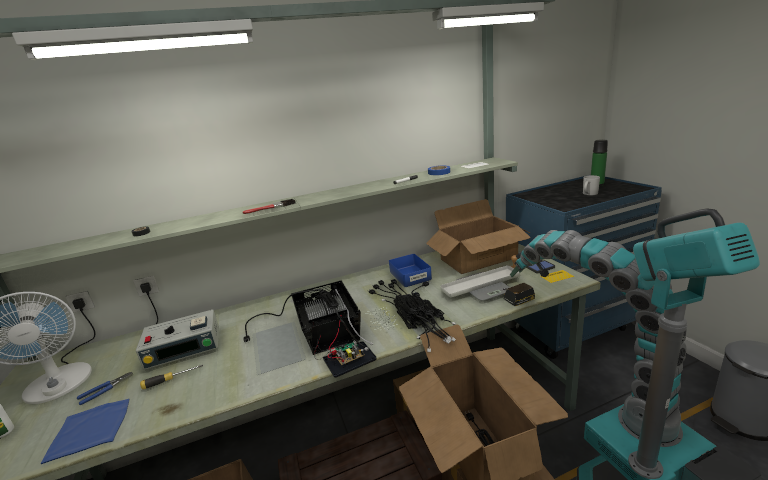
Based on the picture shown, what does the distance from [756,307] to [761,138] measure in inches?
32.22

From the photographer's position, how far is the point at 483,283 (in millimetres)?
1719

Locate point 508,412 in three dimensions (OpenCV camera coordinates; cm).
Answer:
(40.0, 55.5, 124.2)

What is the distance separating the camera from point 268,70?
167.0cm

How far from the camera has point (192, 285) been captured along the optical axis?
6.021ft

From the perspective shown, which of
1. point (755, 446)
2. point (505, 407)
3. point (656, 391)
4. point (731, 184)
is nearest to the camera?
point (656, 391)

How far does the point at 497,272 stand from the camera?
1.841 m

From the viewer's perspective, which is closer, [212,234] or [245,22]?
[245,22]

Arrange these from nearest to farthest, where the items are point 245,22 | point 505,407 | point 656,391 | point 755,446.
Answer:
point 656,391
point 245,22
point 505,407
point 755,446

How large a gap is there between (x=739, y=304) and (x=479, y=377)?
1.580 meters

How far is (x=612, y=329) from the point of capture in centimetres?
255.0

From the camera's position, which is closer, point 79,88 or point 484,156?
point 79,88

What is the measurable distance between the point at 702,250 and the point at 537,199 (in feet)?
4.570

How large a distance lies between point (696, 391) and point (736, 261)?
1.685 meters

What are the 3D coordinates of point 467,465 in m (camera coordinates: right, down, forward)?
(0.263, 0.711, 1.218)

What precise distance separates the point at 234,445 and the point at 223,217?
1.244m

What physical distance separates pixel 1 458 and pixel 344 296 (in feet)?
3.839

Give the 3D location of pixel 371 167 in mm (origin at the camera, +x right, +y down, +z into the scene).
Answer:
(-64, -370, 1973)

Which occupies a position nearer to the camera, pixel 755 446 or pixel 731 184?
pixel 755 446

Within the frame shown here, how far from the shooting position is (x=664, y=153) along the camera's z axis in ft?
7.036

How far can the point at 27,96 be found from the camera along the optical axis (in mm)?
1416

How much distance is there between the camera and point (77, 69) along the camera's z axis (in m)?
1.443

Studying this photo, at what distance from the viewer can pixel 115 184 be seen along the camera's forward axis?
159.8 cm
